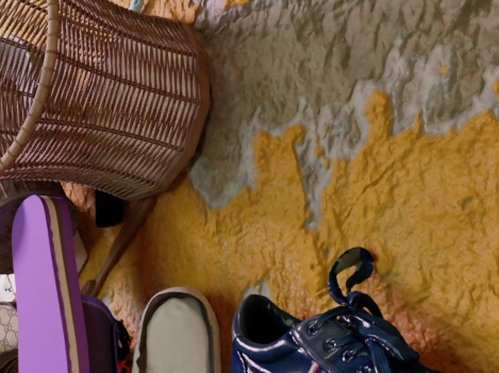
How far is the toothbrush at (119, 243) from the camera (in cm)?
103.2
